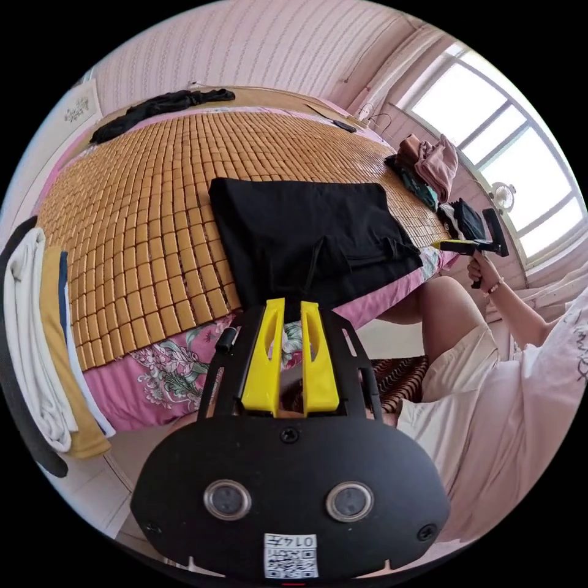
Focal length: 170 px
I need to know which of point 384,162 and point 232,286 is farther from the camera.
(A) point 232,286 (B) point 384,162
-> (B) point 384,162
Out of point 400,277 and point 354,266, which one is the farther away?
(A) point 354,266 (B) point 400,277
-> (B) point 400,277
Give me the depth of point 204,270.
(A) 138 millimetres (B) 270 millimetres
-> (B) 270 millimetres
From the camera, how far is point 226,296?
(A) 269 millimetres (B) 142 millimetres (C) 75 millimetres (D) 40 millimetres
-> (A) 269 millimetres
